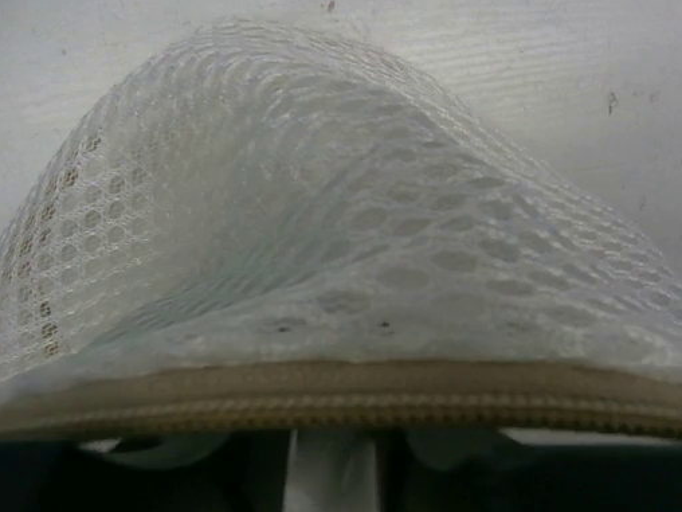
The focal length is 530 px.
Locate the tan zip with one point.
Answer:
[363,394]

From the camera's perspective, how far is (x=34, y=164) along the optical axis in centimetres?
17.7

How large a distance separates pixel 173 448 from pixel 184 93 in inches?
5.12

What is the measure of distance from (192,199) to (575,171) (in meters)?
0.131

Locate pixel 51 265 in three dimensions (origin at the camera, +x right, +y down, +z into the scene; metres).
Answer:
(-0.097, 0.003, 0.180)

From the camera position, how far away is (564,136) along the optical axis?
0.177 meters

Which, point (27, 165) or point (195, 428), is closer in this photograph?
point (195, 428)

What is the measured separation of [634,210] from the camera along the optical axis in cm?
18.1

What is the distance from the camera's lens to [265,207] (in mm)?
162

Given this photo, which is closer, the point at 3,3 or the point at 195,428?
the point at 195,428

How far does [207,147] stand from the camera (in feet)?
0.562

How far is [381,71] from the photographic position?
171mm

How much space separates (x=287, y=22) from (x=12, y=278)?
0.413 feet

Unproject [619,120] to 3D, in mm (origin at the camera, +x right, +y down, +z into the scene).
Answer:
(97, -47, 176)

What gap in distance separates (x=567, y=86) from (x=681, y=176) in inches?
2.12

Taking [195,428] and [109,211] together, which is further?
[109,211]

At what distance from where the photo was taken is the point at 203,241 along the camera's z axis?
168mm

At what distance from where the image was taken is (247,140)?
169 mm
